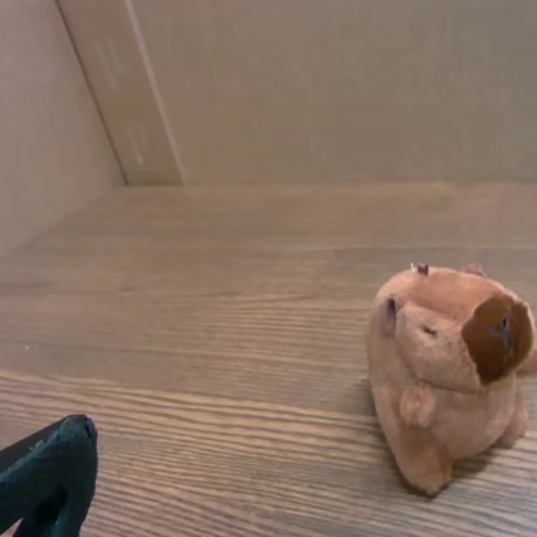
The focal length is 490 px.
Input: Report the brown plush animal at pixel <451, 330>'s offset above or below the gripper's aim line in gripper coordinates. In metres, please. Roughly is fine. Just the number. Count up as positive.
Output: -0.04
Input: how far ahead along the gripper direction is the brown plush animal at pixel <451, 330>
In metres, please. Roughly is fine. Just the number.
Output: 0.11
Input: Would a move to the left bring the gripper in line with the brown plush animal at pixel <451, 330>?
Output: Nope.
